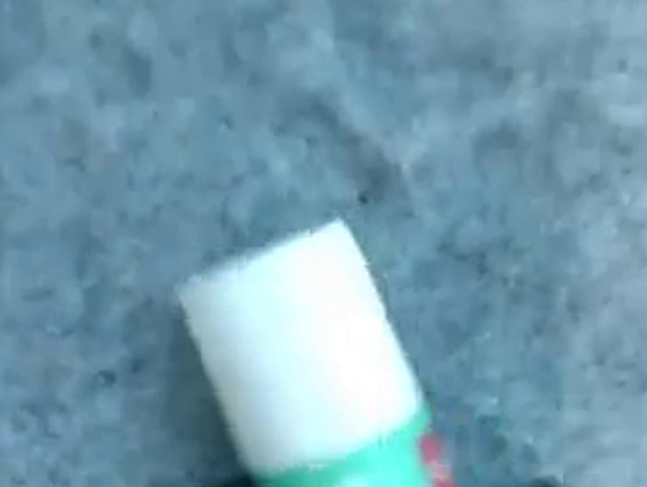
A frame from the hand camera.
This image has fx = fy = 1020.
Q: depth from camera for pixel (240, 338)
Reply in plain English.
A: Roughly 10.8 cm.
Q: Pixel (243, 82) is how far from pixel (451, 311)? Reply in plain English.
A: 3.6 cm
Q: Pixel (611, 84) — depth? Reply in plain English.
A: It's 12.4 cm away.
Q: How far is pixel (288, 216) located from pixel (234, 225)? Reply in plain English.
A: It comes to 0.6 cm.
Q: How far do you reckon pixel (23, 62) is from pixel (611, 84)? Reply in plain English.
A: Somewhere around 6.8 cm.
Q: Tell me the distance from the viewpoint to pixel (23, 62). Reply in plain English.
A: It's 11.7 cm away.
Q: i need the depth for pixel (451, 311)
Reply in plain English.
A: That's 12.1 cm.
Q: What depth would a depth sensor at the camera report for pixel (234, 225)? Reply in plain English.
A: It's about 11.9 cm away.
